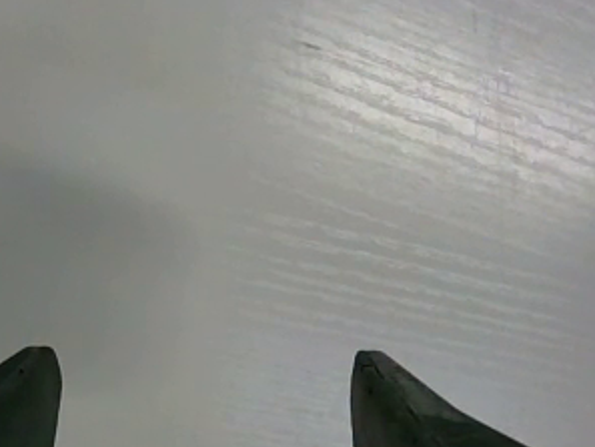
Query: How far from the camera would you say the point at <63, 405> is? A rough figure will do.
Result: 223 mm, roughly.
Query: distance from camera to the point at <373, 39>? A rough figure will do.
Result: That's 218 mm.
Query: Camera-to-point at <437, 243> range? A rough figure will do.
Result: Maybe 238 mm.
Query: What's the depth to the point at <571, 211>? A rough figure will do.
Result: Close to 245 mm.
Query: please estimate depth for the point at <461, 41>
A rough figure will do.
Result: Roughly 224 mm from the viewpoint.
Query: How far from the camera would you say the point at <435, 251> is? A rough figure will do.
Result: The camera is 238 mm from the point at <435, 251>.
